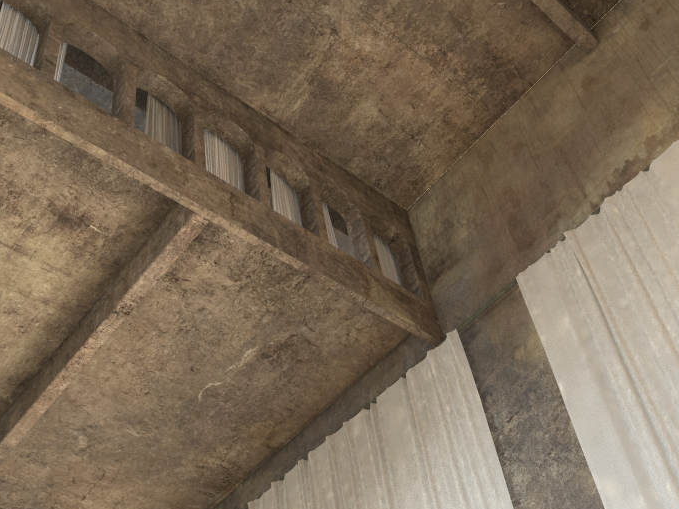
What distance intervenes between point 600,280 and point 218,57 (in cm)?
538

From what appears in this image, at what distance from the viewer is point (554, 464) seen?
869 centimetres

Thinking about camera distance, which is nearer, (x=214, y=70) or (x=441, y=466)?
(x=441, y=466)

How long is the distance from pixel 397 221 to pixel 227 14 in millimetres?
3560

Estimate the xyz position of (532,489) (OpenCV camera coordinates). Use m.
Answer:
(1.99, 2.40, 8.76)

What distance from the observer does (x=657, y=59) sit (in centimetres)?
1037

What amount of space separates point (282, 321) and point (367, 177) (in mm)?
2668

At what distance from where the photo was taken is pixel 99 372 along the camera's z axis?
446 inches

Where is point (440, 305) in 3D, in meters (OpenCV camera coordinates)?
(1.31, 0.66, 11.39)

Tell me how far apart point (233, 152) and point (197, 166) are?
1641mm

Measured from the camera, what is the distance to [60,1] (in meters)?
10.1

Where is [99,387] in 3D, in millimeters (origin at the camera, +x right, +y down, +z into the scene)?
(-3148, 1743, 11497)

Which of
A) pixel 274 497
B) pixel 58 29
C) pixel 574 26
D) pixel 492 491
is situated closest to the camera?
pixel 492 491

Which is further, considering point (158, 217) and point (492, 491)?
point (158, 217)

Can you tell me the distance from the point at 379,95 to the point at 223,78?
2015 mm

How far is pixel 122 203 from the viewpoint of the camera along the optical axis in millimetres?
9755

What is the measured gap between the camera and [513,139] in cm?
1183

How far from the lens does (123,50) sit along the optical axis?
1034 cm

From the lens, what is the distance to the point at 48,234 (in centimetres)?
989

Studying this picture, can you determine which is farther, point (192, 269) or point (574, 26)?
point (574, 26)

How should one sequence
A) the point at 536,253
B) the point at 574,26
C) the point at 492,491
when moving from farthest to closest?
the point at 574,26
the point at 536,253
the point at 492,491

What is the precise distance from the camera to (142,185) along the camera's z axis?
965 centimetres

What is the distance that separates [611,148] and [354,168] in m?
3.68
